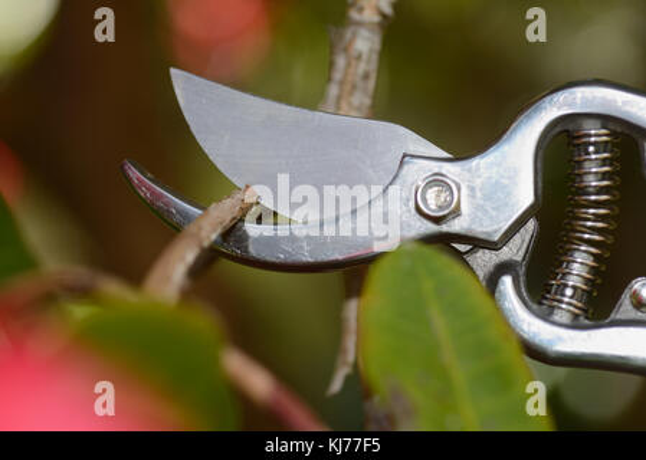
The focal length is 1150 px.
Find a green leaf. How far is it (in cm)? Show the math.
Location: (438, 348)
Edges: (377, 262), (495, 429)
Size in pixels = sqrt((495 - 377)^2 + (429 - 262)^2) = 204 px
Physical size ≈ 3.3 cm
Distance = focal length * physical size / size in pixels = 1150 * 3.3 / 204 = 18.6 cm
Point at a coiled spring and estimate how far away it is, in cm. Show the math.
Location: (586, 222)
Edges: (570, 316), (602, 130)
Size in pixels = sqrt((602 - 570)^2 + (316 - 130)^2) = 189 px
Physical size ≈ 4.0 cm
Distance = focal length * physical size / size in pixels = 1150 * 4.0 / 189 = 24.3 cm
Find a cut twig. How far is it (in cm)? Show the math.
Location: (194, 245)
Edges: (150, 292), (249, 187)
Size in pixels = sqrt((249 - 150)^2 + (292 - 187)^2) = 144 px
Physical size ≈ 2.4 cm
Distance = focal length * physical size / size in pixels = 1150 * 2.4 / 144 = 19.2 cm
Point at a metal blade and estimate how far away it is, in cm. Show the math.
Location: (292, 144)
Edges: (186, 118), (448, 155)
Size in pixels = sqrt((448 - 186)^2 + (155 - 118)^2) = 265 px
Physical size ≈ 5.7 cm
Distance = focal length * physical size / size in pixels = 1150 * 5.7 / 265 = 24.7 cm
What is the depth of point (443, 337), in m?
0.186
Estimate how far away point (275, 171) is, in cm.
24.8
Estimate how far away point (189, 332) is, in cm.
17.0
